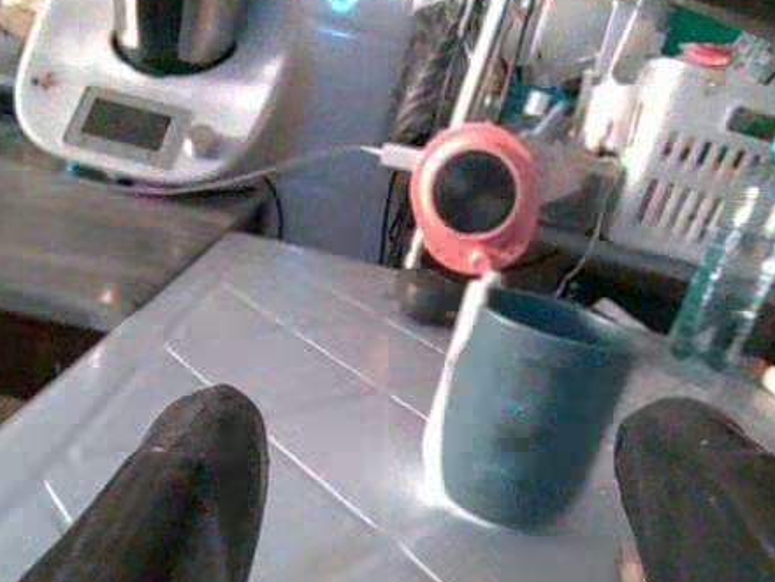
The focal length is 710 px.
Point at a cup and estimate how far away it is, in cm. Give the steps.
Location: (524, 407)
Edges: (438, 382), (600, 440)
Apparent size = √((600 − 438)² + (440 − 382)²) = 172 px
Physical size ≈ 7.4 cm
Distance = focal length × physical size ÷ apparent size = 710 × 7.4 ÷ 172 = 30.5 cm
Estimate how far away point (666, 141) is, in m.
0.73
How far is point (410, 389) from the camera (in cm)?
46.3
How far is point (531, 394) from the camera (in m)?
0.28
